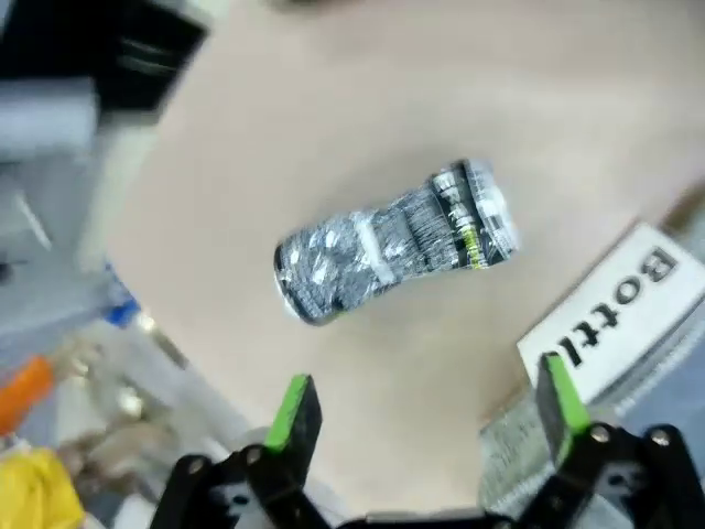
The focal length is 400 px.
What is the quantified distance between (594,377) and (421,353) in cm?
11.9

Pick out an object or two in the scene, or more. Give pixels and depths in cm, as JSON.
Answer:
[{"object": "table", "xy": [529, 76], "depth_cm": 19.9}]

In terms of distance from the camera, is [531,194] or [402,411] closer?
[531,194]

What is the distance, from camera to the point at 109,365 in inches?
61.50

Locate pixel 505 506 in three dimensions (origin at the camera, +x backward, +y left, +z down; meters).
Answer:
(-0.168, -0.077, 0.119)

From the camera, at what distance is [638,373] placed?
0.142 m

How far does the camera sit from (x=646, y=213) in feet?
0.630

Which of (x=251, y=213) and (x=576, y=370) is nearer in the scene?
(x=576, y=370)

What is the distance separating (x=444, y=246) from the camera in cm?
18.9

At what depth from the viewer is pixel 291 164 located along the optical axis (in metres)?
0.258

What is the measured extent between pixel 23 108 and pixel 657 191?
2.345 ft

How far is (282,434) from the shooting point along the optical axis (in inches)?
4.15

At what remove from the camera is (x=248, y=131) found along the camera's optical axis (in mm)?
263

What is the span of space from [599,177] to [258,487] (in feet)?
0.749

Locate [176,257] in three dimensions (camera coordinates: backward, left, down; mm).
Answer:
(-307, 144, -11)

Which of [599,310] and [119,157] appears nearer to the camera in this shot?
[599,310]

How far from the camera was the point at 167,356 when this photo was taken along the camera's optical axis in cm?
140.7

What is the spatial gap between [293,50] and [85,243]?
167.0 cm
